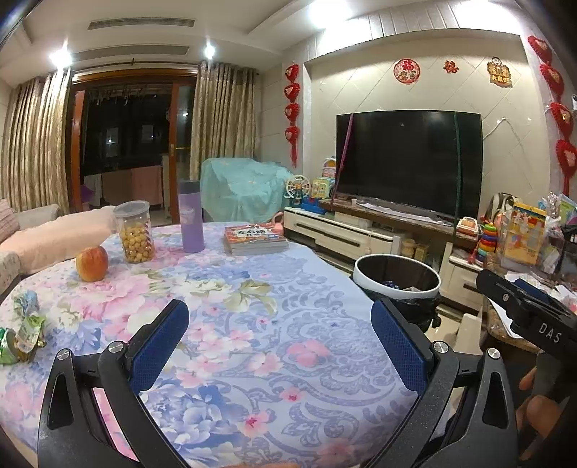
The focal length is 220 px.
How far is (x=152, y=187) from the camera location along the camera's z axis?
334.3cm

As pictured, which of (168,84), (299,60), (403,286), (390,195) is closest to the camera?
(403,286)

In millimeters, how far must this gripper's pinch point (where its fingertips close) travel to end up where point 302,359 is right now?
171

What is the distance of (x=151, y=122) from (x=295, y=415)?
3.885 m

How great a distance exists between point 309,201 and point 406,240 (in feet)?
3.232

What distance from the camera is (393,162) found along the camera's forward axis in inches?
53.74

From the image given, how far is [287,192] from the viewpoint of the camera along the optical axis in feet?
7.126

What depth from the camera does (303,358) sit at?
0.251 metres

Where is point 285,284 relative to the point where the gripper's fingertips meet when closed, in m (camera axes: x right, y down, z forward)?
(0.016, 0.057, 0.296)

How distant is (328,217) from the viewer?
179.0cm

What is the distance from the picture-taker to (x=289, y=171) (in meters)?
2.439

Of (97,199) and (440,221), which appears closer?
(440,221)

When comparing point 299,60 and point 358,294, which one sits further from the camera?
point 299,60

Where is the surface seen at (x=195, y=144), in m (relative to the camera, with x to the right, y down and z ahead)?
(-1.004, -1.137, 2.427)

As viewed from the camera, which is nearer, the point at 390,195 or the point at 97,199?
the point at 390,195

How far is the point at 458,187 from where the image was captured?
95.5 cm

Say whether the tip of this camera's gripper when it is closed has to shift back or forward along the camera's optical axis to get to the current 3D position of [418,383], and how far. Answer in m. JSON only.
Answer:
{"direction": "back", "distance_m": 0.075}

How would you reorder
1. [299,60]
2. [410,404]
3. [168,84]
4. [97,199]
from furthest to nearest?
1. [97,199]
2. [168,84]
3. [299,60]
4. [410,404]

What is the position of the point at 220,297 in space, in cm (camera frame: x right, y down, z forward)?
(-10.1, 10.7, 37.7)

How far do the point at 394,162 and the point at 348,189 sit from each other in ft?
1.518

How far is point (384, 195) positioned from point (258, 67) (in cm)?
253.0

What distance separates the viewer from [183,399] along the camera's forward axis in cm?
17.7

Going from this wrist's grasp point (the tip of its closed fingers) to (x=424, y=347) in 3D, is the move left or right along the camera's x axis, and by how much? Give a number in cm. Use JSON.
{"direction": "right", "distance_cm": 5.5}

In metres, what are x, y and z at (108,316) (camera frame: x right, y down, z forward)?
(-0.290, 0.136, 0.283)

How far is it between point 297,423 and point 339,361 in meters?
0.105

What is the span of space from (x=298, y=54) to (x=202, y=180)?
6.281ft

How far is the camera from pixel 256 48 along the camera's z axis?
195.8 cm
